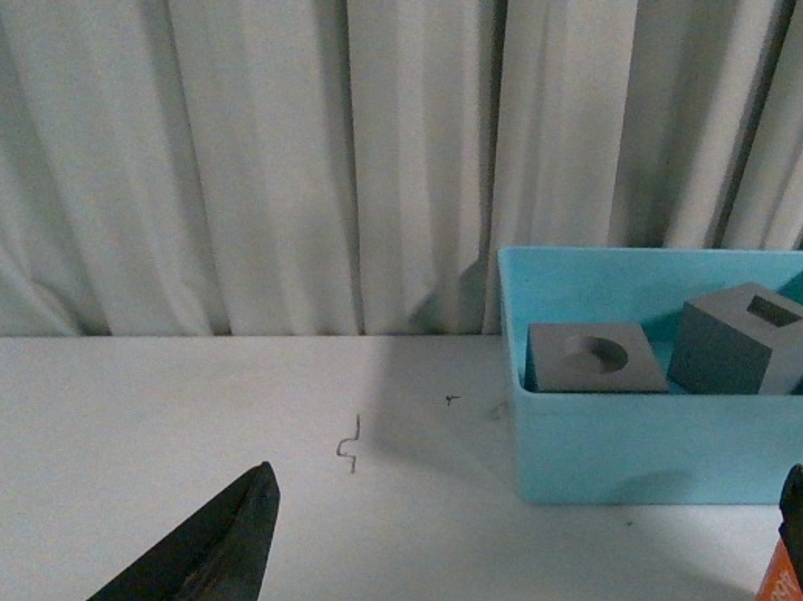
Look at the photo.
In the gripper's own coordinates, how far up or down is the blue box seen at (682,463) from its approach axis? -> Down: 0.209 m.
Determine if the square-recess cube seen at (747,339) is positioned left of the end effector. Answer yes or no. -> No.
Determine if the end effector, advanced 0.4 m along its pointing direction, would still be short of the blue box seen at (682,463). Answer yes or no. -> No.
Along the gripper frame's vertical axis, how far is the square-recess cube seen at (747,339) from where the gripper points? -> Down: 0.168 m.
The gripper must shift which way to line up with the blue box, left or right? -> right
